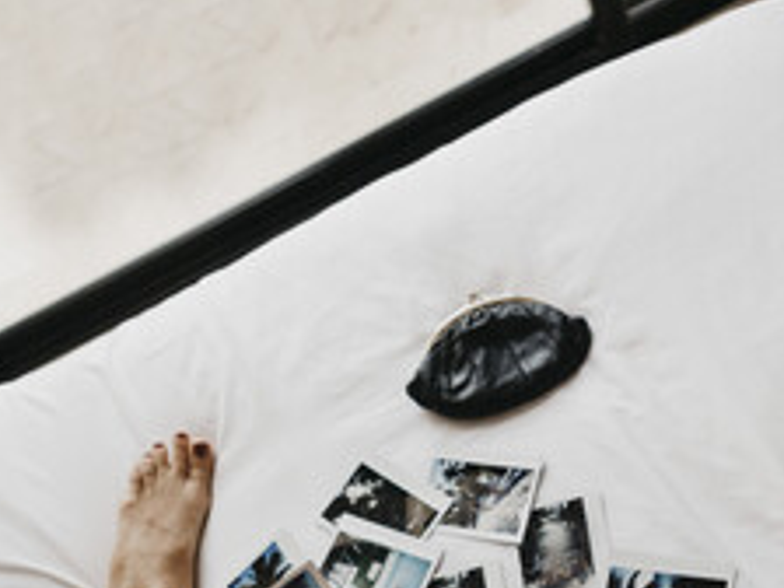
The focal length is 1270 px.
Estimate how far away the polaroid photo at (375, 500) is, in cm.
143.3
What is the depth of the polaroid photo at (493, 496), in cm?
140.5
